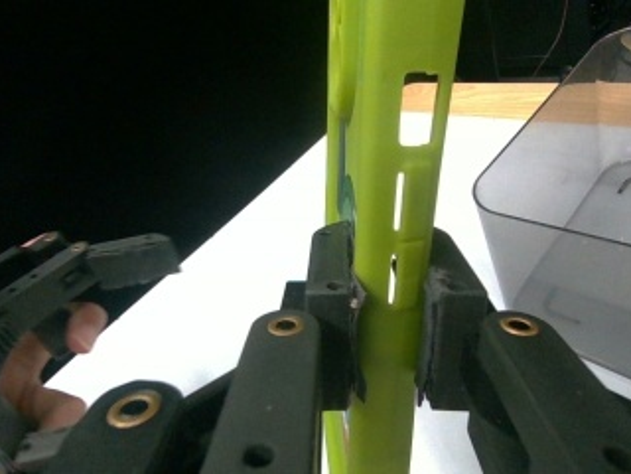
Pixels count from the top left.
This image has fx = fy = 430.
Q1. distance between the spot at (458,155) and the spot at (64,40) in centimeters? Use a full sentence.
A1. The Euclidean distance from the spot at (458,155) to the spot at (64,40) measures 75.5 cm.

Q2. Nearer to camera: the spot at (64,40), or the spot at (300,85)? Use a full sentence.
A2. In the depth comparison of the spot at (64,40) and the spot at (300,85), the closer one is the spot at (64,40).

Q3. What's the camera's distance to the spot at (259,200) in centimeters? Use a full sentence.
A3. Seen from the camera, the spot at (259,200) lies at a depth of 49.5 cm.

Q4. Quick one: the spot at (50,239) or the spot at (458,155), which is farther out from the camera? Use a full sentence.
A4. Of the spot at (458,155) and the spot at (50,239), the more distant from the viewpoint is the spot at (458,155).

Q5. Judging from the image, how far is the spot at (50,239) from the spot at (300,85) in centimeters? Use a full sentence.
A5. The segment joining the spot at (50,239) and the spot at (300,85) has a length of 98.5 cm.

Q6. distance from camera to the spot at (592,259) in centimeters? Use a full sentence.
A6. In camera coordinates, the spot at (592,259) has a depth of 16.4 cm.

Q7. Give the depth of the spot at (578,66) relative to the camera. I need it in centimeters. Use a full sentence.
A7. The picture puts the spot at (578,66) at a depth of 23.7 cm.

